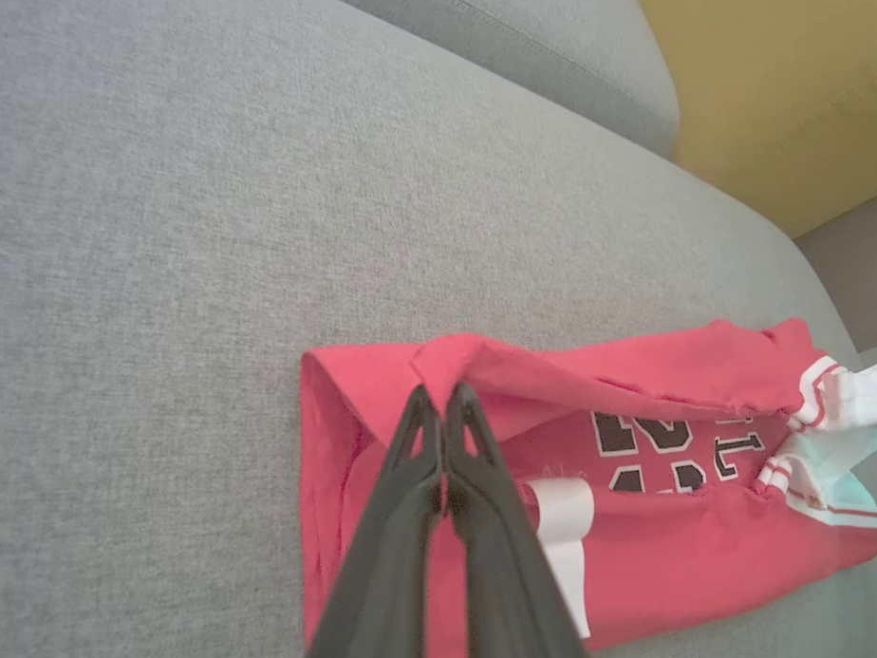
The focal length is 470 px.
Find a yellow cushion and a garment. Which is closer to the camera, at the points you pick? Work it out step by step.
Yellow cushion: at (840, 87), depth ~ 56.5 cm
Garment: at (683, 437), depth ~ 26.3 cm
Comparison: 26.3 < 56.5
Closer: garment
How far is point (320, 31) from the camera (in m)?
0.26
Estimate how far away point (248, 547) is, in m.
0.14
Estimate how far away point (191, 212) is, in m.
0.17
